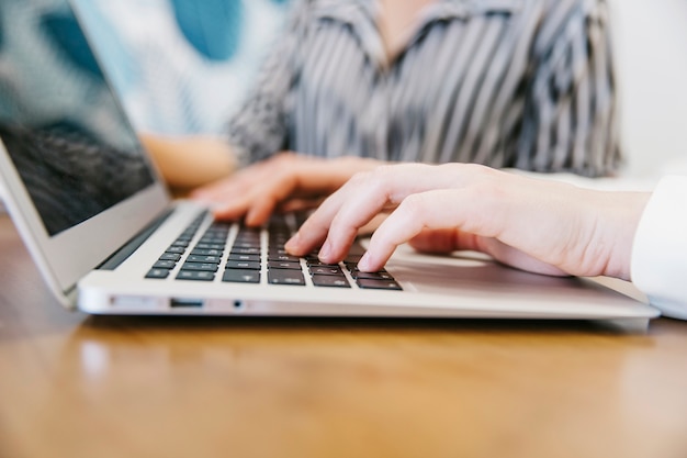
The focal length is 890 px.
Compute the real length of the keyboard key at pixel <378, 285>. [millimetres] No need to be exact.
19 mm.
Tell me the distance from the viewpoint to the keyboard key at pixel <378, 285>.
(A) 361 mm
(B) 554 mm
A
